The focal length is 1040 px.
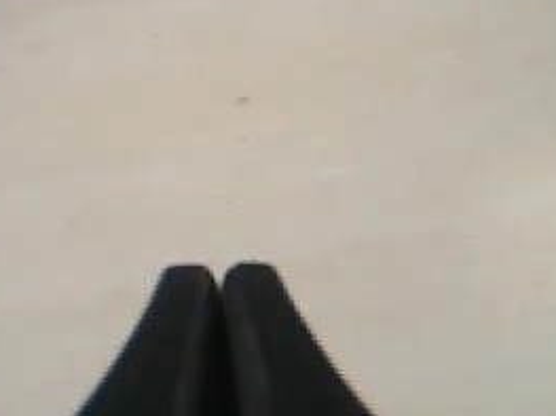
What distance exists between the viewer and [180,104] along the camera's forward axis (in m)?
0.548

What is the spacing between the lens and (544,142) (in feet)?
1.534

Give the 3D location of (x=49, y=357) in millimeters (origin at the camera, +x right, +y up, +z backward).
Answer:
(-89, -58, -413)

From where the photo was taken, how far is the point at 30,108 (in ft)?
1.869

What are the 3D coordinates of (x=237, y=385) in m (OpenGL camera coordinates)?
(-0.004, -0.015, -0.095)

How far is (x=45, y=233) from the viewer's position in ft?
1.564

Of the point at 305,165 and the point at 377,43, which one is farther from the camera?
the point at 377,43

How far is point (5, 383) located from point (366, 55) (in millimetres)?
258

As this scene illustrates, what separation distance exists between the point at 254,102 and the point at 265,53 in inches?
1.90

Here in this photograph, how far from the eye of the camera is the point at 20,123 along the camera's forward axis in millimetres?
560

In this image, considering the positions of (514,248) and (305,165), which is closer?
(514,248)

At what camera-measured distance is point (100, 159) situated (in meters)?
0.518

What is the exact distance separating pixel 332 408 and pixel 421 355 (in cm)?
29.8

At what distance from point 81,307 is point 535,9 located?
29.6cm

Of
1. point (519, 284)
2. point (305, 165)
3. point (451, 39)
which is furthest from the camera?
point (451, 39)

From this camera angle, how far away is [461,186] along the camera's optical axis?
45.3cm

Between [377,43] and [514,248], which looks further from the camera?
[377,43]

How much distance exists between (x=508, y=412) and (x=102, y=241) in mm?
193

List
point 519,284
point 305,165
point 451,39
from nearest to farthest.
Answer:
point 519,284 < point 305,165 < point 451,39

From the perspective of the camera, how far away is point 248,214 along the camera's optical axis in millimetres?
461

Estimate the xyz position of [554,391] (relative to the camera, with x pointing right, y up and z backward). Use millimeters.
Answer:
(90, -59, -361)

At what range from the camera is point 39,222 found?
485 mm

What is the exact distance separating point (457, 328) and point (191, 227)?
130 mm
